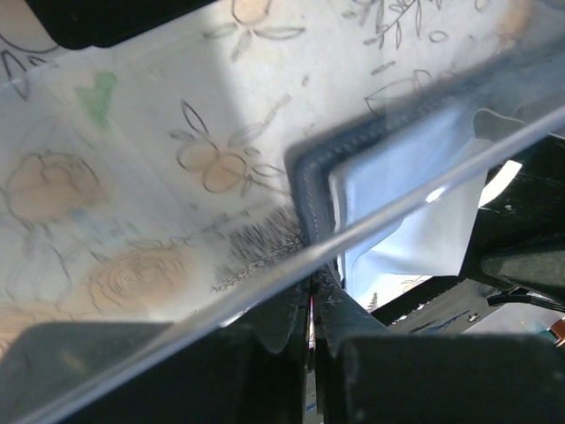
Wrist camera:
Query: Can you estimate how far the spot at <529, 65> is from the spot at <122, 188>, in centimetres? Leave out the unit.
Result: 13.8
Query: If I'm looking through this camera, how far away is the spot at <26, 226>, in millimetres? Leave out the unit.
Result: 89
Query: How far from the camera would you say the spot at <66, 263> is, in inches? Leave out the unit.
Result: 4.0
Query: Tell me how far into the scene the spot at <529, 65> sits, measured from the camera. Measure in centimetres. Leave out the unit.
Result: 12.7
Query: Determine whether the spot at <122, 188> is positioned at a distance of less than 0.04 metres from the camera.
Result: no
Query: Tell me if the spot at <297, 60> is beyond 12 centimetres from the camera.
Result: no
